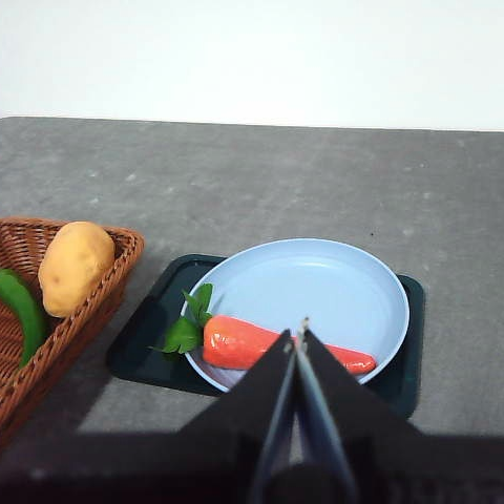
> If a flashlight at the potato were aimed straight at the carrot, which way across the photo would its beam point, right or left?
right
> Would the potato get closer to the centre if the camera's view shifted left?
yes
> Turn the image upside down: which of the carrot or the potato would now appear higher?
the carrot
